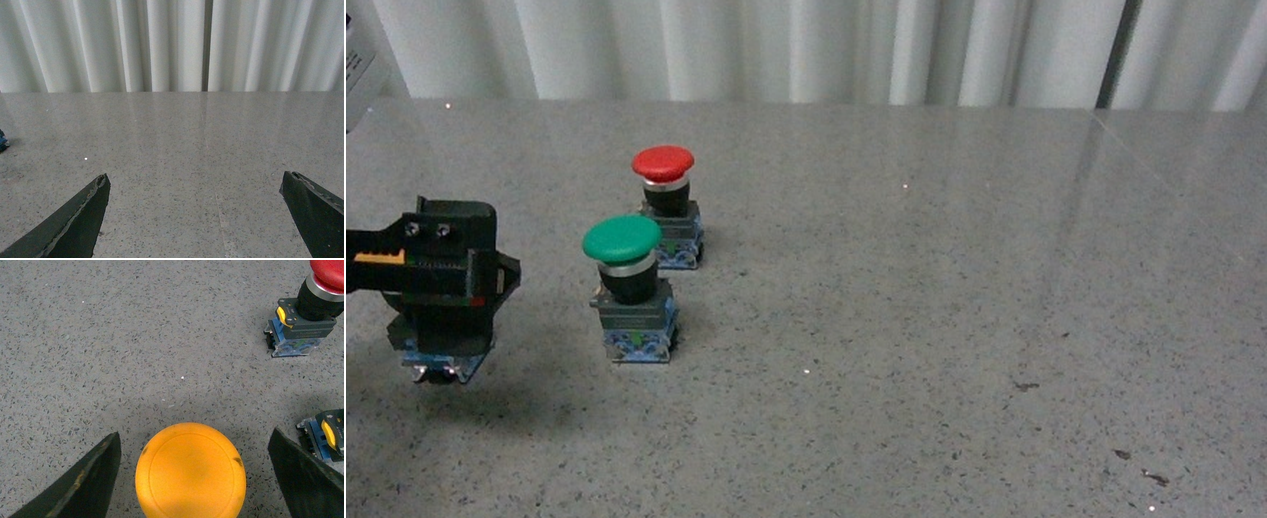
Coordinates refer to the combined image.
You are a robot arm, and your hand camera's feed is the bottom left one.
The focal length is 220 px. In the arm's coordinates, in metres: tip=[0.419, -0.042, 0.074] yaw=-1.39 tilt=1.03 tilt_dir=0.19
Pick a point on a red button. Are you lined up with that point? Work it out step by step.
Red button: pixel (322, 298)
Spot straight below the gripper: (193, 431)
Gap right in the image ≈ 0.081 m
Gap up in the image ≈ 0.083 m
Image right, in the arm's axes = (cos(yaw), sin(yaw)) = (cos(-1.39), sin(-1.39)) = (0.180, -0.984)
Image up, in the arm's axes = (-sin(yaw), cos(yaw)) = (0.984, 0.180)
Move = gap right × image right + gap up × image up = 0.081 × (0.180, -0.984) + 0.083 × (0.984, 0.180) = (0.096, -0.065) m
Goal = tip + move = (0.419, -0.042) + (0.096, -0.065) = (0.515, -0.107) m
Length of the move = √(0.096² + (-0.065)²) = 0.116 m
Lined up (within 0.02 m)? 0.116 ≥ 0.02, so no
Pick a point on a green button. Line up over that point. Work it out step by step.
Green button: pixel (327, 435)
Spot straight below the gripper: (193, 431)
Gap right in the image ≈ 0.077 m
Gap up in the image ≈ 0.004 m
Image right, in the arm's axes = (cos(yaw), sin(yaw)) = (cos(-1.39), sin(-1.39)) = (0.180, -0.984)
Image up, in the arm's axes = (-sin(yaw), cos(yaw)) = (0.984, 0.180)
Move = gap right × image right + gap up × image up = 0.077 × (0.180, -0.984) + 0.004 × (0.984, 0.180) = (0.018, -0.075) m
Goal = tip + move = (0.419, -0.042) + (0.018, -0.075) = (0.437, -0.117) m
Length of the move = √(0.018² + (-0.075)²) = 0.077 m
Lined up before the move (within 0.02 m)? 0.077 ≥ 0.02, so no
